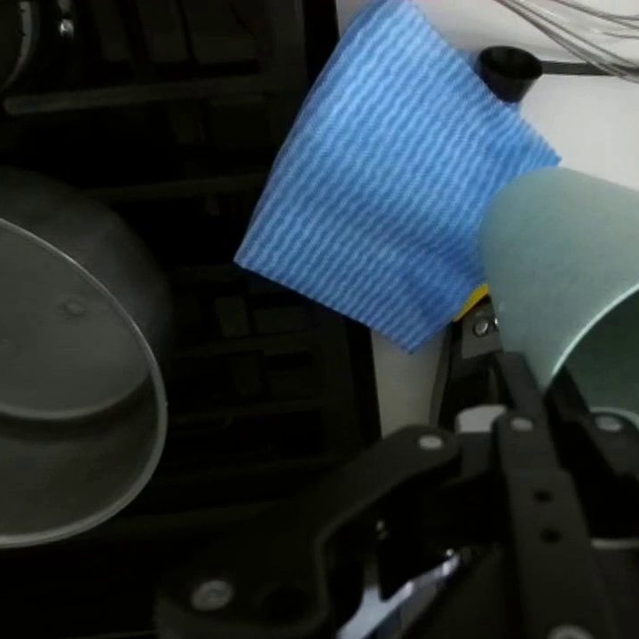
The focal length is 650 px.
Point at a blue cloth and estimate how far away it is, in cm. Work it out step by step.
Pixel: (408, 145)
Edge pixels: (330, 307), (469, 66)
Span in the image = √((469 - 330)² + (307 - 66)²) = 278 px
Physical span ≈ 15.8 cm
Depth = focal length · physical span / span in the image = 650 · 15.8 / 278 = 36.9 cm
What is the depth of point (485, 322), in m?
0.422
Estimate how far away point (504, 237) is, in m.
0.220
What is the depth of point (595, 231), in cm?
17.3
